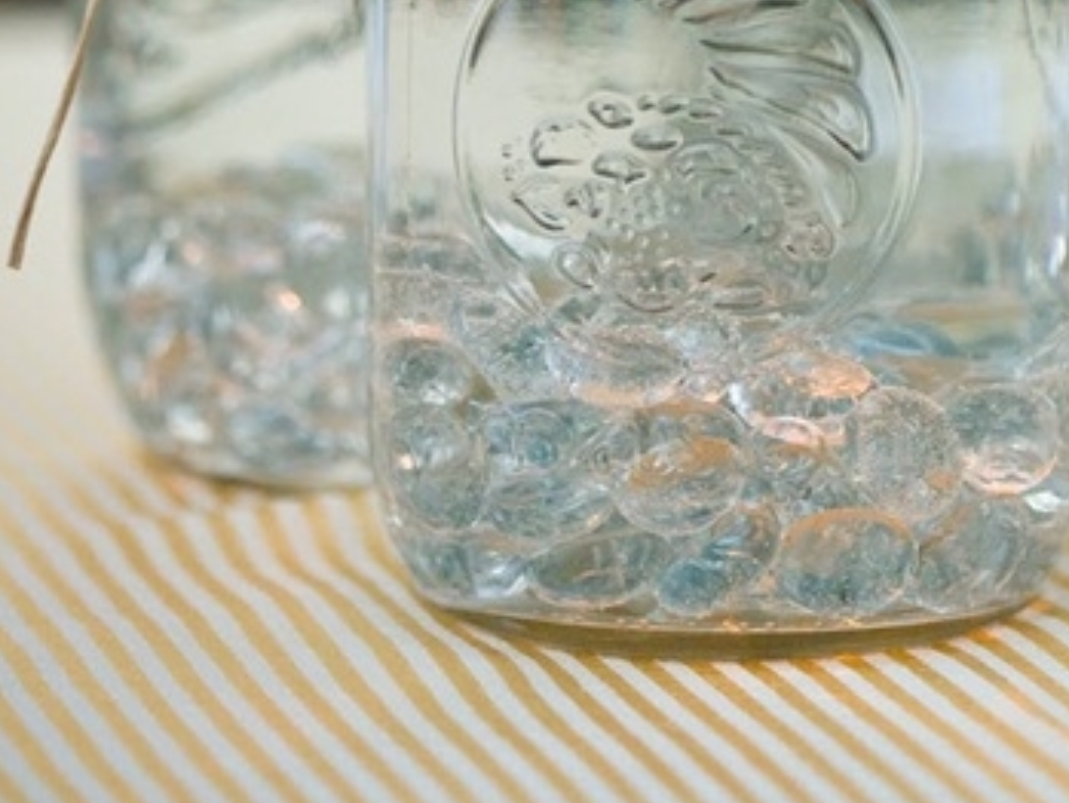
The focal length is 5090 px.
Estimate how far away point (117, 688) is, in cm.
65.0
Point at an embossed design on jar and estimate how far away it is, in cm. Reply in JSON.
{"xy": [687, 130], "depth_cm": 64.3}
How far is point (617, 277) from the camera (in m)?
0.64
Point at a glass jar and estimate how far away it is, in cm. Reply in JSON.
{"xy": [739, 68], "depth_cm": 64.3}
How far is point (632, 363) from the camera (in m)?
0.64
